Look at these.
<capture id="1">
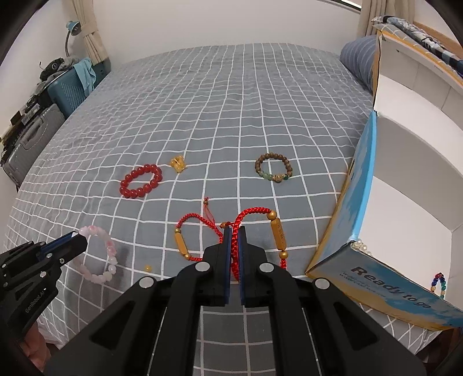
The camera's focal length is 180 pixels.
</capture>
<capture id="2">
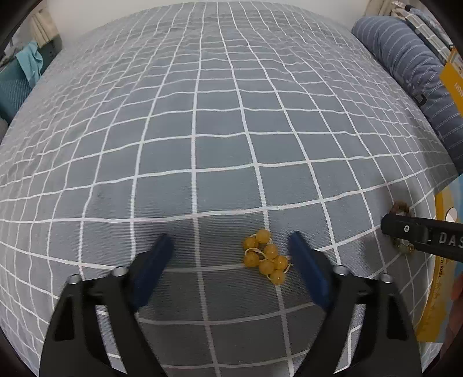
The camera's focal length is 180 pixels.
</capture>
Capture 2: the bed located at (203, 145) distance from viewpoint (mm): 148
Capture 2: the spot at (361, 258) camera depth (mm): 105
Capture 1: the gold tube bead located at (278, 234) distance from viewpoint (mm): 135
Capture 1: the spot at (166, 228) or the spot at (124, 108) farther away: spot at (124, 108)
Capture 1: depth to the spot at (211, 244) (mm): 204
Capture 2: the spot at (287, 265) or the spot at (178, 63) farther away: spot at (178, 63)
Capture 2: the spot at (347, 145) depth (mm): 160
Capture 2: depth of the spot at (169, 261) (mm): 105
